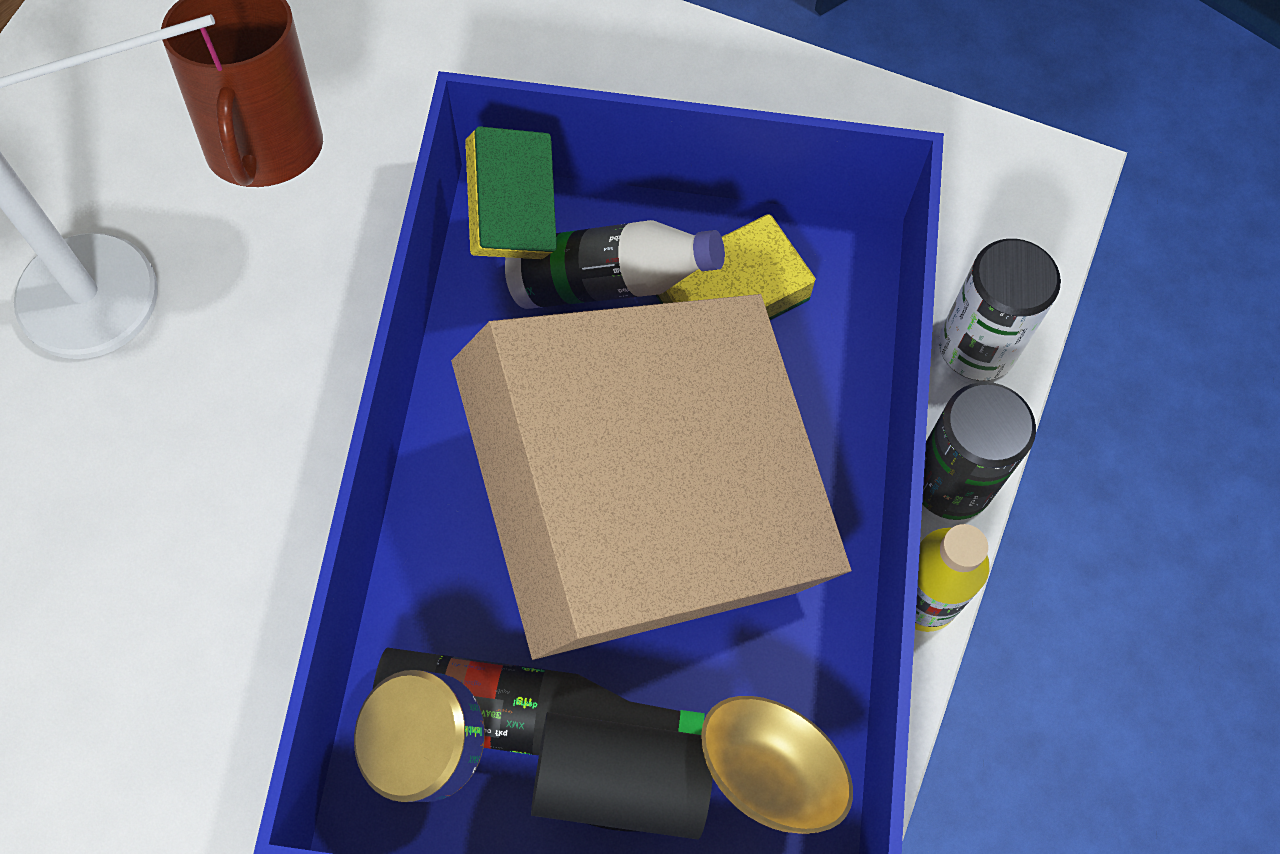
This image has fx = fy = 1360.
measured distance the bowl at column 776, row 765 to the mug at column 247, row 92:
0.576 meters
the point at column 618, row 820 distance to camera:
0.885 meters
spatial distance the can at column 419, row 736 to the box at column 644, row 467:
0.231 meters
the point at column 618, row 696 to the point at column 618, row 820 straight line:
0.103 meters
